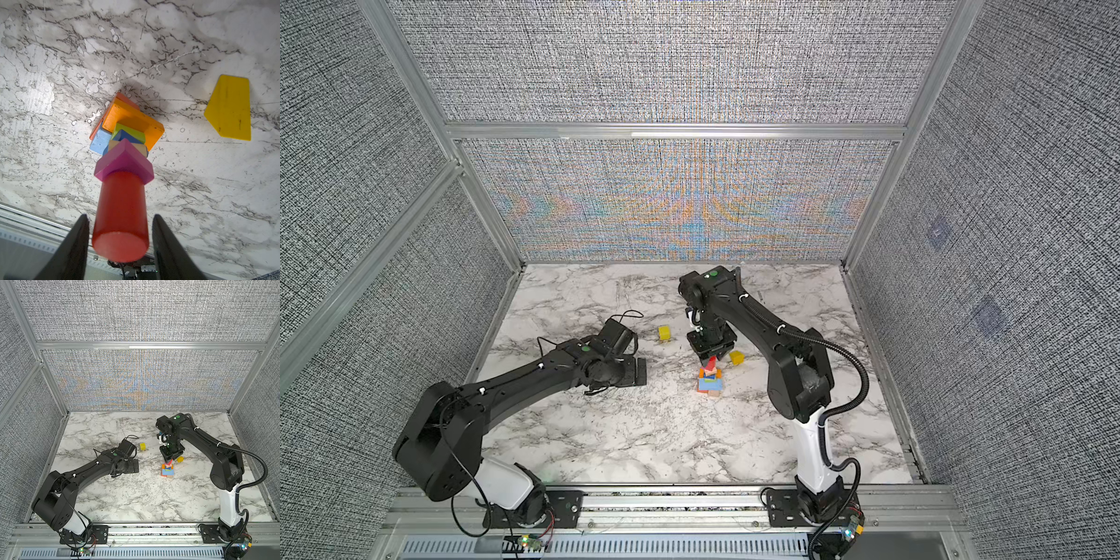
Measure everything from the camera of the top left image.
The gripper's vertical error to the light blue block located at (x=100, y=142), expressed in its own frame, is 6mm up.
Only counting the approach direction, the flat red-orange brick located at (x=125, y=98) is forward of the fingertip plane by 102mm.
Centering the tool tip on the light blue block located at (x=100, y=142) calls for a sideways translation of 20mm left.
